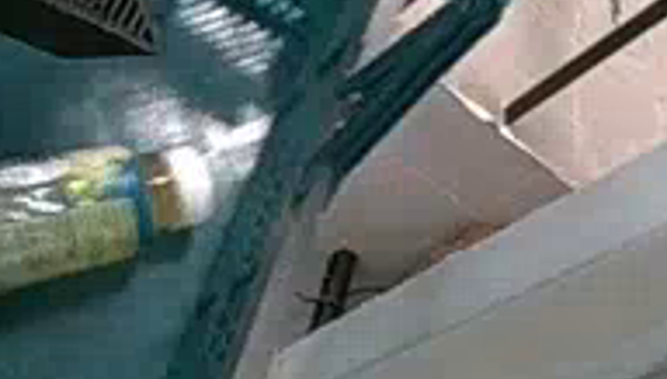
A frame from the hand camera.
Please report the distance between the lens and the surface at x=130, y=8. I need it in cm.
18.3 cm
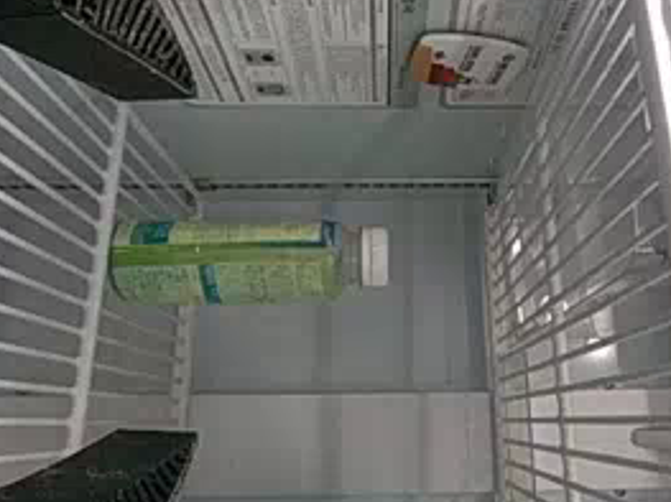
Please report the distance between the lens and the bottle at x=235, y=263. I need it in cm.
35.9 cm
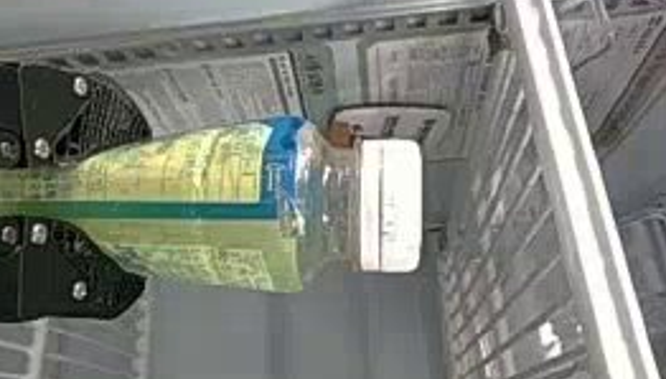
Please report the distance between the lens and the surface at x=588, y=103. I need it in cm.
32.2 cm
